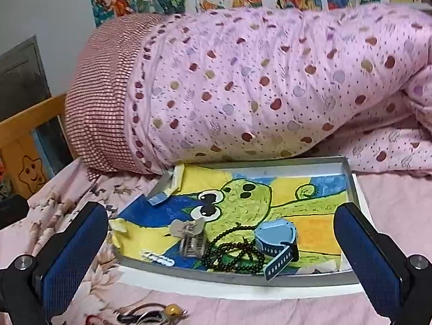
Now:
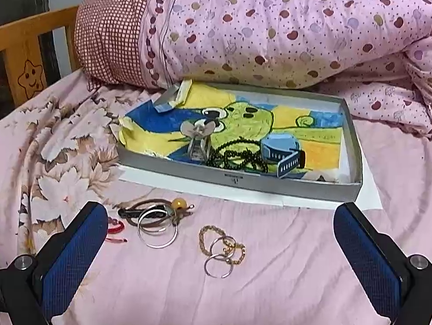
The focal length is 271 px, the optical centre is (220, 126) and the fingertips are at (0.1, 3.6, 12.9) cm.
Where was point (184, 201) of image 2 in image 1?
[178, 307]
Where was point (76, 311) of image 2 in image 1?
out of view
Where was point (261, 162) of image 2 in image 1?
[257, 252]
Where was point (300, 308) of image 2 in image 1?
out of view
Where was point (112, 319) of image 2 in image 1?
out of view
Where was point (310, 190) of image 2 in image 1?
[308, 281]
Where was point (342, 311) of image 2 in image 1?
out of view
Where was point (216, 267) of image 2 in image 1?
out of view
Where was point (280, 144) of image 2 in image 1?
[273, 235]
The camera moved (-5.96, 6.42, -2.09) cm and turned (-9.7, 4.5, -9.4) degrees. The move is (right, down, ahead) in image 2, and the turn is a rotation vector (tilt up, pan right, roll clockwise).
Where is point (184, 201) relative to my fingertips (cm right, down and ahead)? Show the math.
Same point in image 1: (178, 307)
Lens distortion: too large to triangulate
Estimated depth ≈ 31.0 cm
Right of the camera ≈ -4.3 cm
Down from the camera ≈ 8.9 cm
Offset = (right, down, depth) − fingertips = (-4.3, 8.9, 31.0) − (0.1, 3.6, 12.9) = (-4.4, 5.3, 18.1) cm
Between the fingers? no
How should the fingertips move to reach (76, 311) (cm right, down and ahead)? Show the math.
Same point in image 1: out of view, so can't triangulate
Estimated depth ≈ 18.5 cm
Right of the camera ≈ -13.7 cm
Down from the camera ≈ 17.6 cm
Offset = (right, down, depth) − fingertips = (-13.7, 17.6, 18.5) − (0.1, 3.6, 12.9) = (-13.8, 14.0, 5.6) cm
Between the fingers? no
